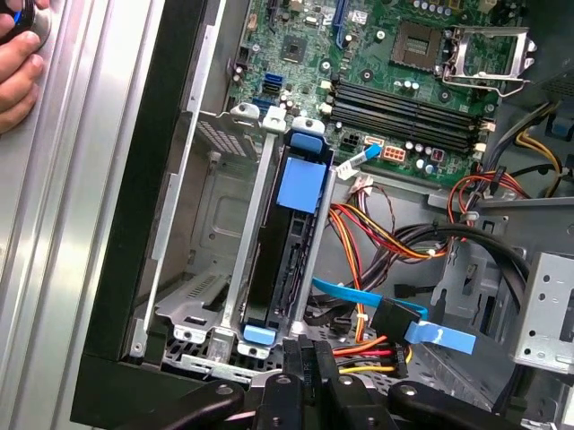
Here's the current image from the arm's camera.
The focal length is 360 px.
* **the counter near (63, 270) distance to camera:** 13.6 inches.
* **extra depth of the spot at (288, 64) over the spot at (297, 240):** 5.2 inches.
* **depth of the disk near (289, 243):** 7.6 inches.
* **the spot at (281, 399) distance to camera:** 3.8 inches.
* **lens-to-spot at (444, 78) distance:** 12.7 inches.
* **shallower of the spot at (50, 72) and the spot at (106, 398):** The spot at (106, 398).
